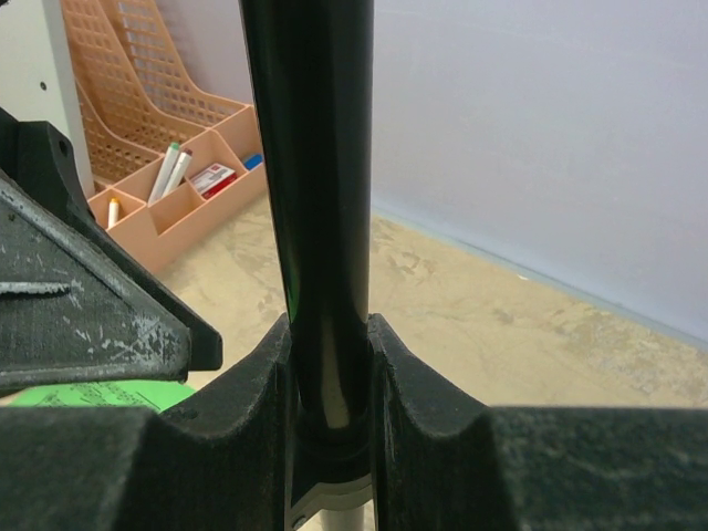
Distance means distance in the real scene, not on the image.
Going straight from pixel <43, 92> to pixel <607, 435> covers 583 millimetres.
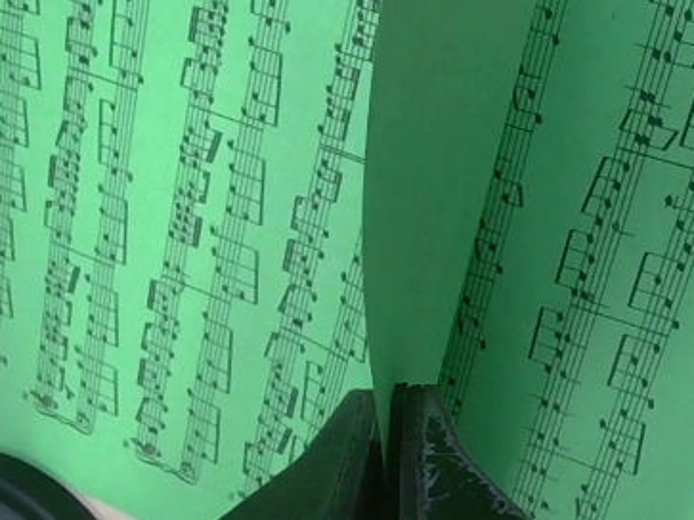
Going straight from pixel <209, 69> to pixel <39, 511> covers 156 millimetres.
